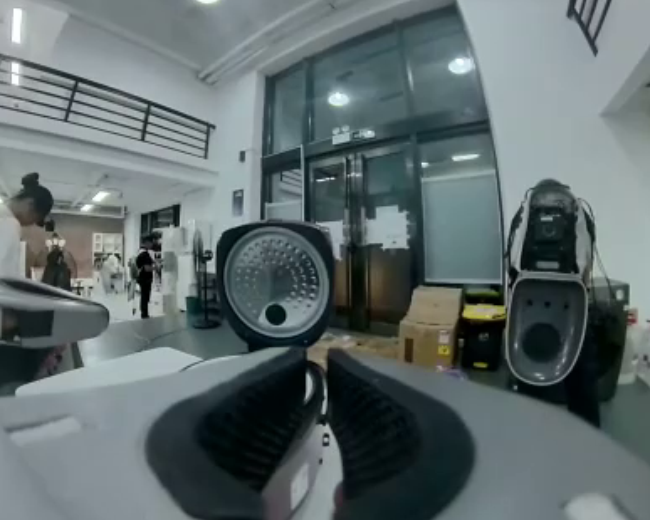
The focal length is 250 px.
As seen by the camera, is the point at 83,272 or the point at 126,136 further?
the point at 83,272

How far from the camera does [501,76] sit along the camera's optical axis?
6.362 ft

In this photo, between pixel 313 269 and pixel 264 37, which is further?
pixel 264 37

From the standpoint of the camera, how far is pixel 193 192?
472.6 centimetres

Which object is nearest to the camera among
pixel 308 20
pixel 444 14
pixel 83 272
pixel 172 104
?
pixel 444 14

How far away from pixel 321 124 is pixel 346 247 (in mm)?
1944

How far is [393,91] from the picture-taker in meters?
2.89

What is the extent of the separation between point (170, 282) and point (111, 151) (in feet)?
8.46

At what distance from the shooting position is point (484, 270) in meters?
2.54

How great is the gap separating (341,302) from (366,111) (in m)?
2.68

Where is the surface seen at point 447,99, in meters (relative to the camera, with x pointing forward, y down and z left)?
(2.549, -1.916, -1.526)

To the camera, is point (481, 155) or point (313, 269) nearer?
point (313, 269)

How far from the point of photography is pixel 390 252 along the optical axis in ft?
10.06

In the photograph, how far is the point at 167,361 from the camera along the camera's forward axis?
818mm

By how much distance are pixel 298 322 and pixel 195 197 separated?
5097 millimetres

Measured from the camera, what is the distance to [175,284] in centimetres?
442.8

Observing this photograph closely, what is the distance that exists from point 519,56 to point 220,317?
17.155ft

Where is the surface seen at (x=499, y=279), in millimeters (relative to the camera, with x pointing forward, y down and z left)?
(2462, 251, -1884)

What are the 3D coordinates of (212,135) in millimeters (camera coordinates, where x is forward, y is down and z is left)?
(4373, -2445, 2248)

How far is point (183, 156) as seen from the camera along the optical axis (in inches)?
145.39

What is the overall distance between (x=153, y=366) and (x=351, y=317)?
281.2 centimetres

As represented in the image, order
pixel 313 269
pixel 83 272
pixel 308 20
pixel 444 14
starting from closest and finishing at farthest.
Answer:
pixel 313 269, pixel 444 14, pixel 308 20, pixel 83 272

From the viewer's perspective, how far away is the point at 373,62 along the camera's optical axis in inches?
118.26
